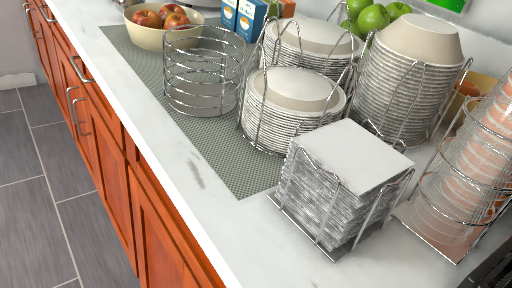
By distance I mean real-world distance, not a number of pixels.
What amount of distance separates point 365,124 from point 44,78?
90.99 inches

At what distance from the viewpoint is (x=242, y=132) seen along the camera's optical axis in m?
0.637

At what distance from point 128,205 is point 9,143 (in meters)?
1.251

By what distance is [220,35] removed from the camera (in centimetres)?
99.6

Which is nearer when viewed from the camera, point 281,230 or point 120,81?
point 281,230

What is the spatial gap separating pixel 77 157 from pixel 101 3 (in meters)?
1.017

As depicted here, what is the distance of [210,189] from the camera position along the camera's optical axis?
0.521 m

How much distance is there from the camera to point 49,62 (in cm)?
179.2

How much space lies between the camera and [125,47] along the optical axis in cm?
84.9

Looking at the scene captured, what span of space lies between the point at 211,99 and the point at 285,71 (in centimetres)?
16.5

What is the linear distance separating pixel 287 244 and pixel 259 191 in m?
0.098

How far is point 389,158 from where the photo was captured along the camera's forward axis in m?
0.456

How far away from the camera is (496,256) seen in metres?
0.433

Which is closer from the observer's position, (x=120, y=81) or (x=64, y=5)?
(x=120, y=81)

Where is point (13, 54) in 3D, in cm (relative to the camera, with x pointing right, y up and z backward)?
(-146.9, 54.2, -213.0)

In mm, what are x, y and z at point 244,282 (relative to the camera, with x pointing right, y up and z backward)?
(-13, -162, -412)

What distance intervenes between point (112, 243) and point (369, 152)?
130.9cm

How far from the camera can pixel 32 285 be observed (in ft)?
4.191

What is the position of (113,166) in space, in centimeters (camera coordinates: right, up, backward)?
(-44.3, -7.0, -109.2)

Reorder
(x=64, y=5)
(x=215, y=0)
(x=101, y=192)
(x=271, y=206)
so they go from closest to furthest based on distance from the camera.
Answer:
1. (x=271, y=206)
2. (x=64, y=5)
3. (x=215, y=0)
4. (x=101, y=192)

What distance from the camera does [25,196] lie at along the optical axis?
158.3 cm

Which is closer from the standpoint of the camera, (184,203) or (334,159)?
(334,159)

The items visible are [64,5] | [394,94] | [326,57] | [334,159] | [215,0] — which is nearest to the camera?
[334,159]
